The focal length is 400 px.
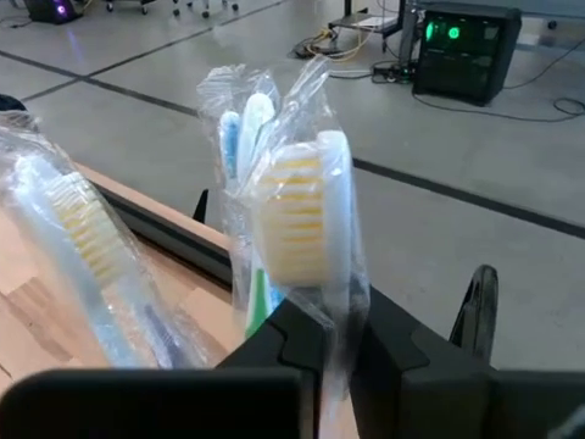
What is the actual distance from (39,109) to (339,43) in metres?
2.234

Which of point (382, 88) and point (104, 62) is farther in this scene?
point (104, 62)

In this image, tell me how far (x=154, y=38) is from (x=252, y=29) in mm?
897

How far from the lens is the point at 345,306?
0.296 ft

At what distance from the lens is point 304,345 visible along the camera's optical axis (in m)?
0.065

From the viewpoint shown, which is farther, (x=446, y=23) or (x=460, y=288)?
(x=446, y=23)

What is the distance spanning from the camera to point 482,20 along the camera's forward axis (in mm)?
2199

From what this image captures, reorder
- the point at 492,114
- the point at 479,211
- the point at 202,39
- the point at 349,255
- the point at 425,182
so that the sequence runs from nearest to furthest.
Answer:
the point at 349,255 → the point at 479,211 → the point at 425,182 → the point at 492,114 → the point at 202,39

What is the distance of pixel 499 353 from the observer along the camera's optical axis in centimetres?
113.2

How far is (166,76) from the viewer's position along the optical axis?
2893 millimetres

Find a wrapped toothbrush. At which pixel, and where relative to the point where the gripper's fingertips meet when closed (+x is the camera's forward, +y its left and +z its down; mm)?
(306, 209), offset (-26, 8, -21)

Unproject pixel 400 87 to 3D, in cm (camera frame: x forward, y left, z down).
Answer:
(261.3, -71.6, -87.7)

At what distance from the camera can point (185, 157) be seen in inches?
79.14

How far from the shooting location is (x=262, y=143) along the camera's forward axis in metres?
0.108

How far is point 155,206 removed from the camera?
350mm

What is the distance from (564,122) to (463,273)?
1.411 meters

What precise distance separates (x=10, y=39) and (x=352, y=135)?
354.6 centimetres

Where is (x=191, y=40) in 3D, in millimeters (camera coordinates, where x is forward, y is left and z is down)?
(3474, 883, -1572)
